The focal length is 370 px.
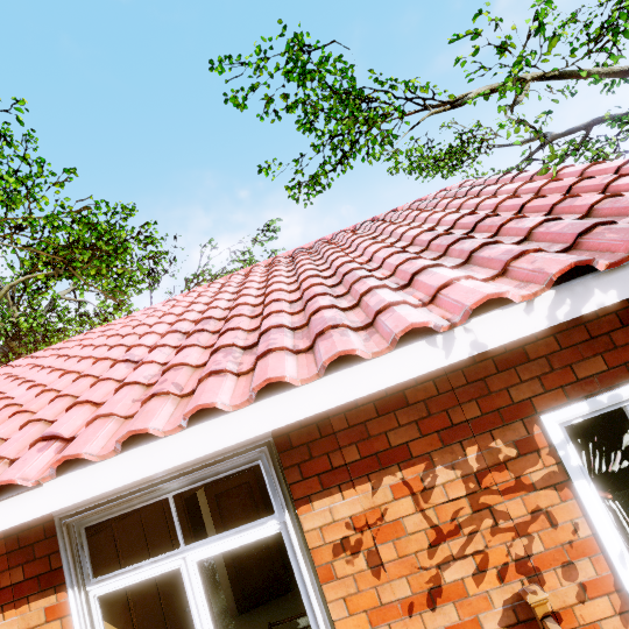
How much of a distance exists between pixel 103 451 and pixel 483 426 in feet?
9.20

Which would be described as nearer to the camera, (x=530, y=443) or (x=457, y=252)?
(x=530, y=443)

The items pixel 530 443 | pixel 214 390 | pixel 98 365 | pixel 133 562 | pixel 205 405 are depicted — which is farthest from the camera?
pixel 98 365

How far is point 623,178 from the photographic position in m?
3.75

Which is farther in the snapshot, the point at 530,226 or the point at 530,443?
the point at 530,226

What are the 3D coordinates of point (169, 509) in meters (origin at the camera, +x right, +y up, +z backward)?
(-1.88, -2.53, -4.71)

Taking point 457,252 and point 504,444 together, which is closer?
point 504,444

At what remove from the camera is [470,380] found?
299 centimetres

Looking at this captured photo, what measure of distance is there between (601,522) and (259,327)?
10.5 feet

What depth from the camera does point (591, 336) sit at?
297 cm

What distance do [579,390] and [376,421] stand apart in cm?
154

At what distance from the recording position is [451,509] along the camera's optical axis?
9.20ft

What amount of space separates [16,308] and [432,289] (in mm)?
17659

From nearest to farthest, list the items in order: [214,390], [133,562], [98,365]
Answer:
1. [214,390]
2. [133,562]
3. [98,365]

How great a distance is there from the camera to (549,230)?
3.20 m

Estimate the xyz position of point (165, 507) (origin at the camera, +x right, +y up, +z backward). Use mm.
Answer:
(-1906, -2473, -4655)

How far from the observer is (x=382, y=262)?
14.3 ft

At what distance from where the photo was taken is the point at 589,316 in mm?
2997

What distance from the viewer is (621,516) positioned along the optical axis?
2777 mm

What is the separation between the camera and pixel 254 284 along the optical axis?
597 cm

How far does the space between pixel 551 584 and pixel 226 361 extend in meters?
2.86

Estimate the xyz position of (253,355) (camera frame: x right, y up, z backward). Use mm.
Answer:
(-535, -363, -3207)

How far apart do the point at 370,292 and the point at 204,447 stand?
1882mm
